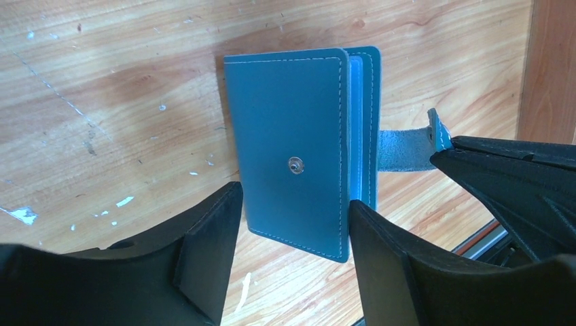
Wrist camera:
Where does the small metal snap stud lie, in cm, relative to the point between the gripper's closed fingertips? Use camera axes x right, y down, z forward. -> 0.2, -2.0, -0.5
